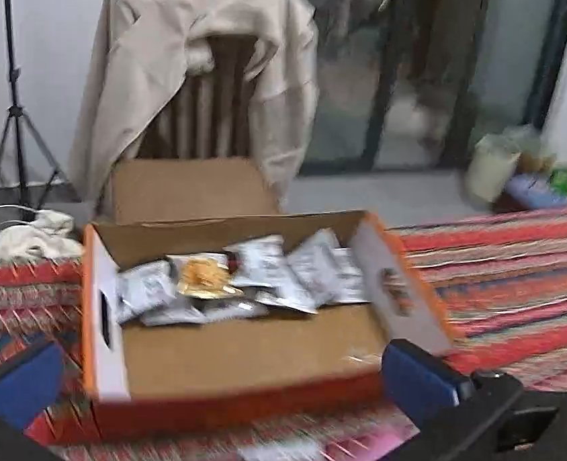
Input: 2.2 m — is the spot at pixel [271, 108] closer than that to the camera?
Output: yes
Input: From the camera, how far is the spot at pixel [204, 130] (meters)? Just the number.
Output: 1.23
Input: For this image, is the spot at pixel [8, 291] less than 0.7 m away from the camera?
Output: yes
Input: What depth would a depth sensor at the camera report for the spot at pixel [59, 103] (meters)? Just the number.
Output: 1.59
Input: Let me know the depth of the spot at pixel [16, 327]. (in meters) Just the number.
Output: 0.45
